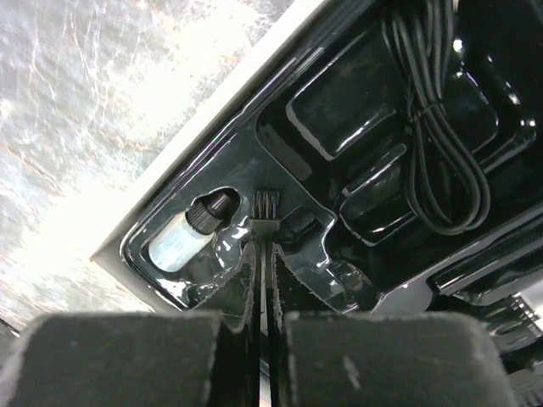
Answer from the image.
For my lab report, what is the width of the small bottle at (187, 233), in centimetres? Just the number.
2
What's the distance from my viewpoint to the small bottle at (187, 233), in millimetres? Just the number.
157
